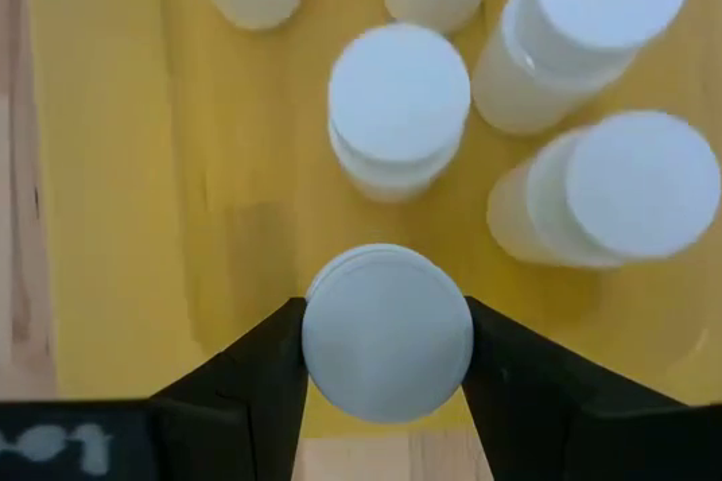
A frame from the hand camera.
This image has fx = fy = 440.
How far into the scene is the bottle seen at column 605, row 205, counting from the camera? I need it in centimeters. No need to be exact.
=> 10 cm
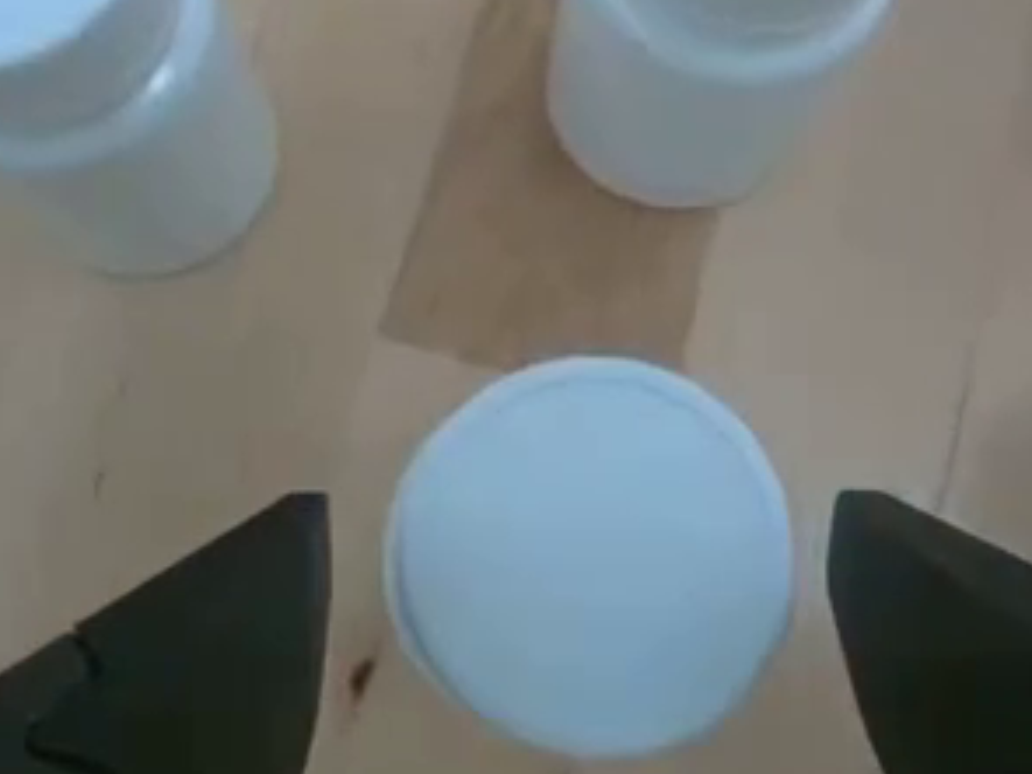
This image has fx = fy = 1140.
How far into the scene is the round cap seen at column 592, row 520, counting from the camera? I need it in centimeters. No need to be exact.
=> 10 cm
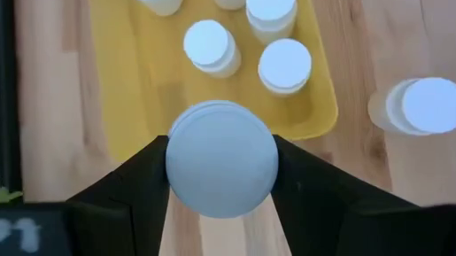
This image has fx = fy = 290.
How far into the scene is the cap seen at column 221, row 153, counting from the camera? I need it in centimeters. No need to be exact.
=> 9 cm
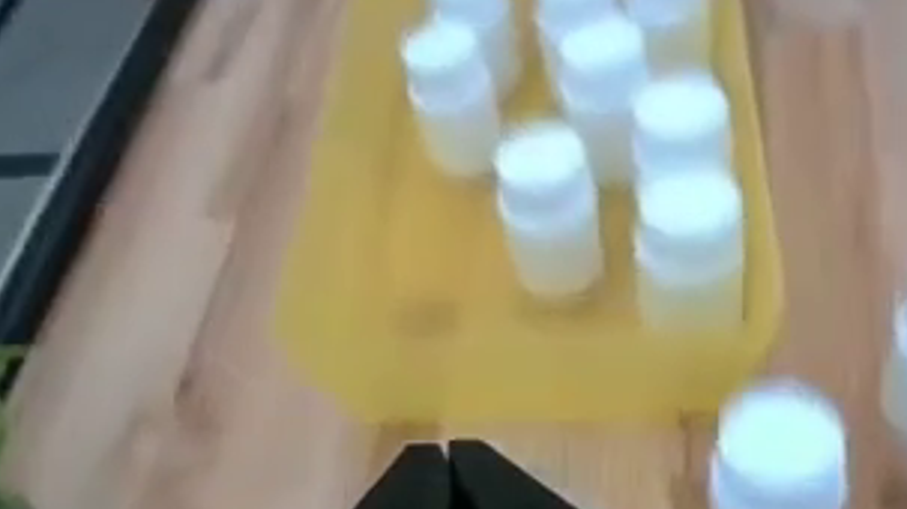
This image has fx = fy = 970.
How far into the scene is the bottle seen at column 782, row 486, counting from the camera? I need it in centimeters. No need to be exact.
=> 28 cm
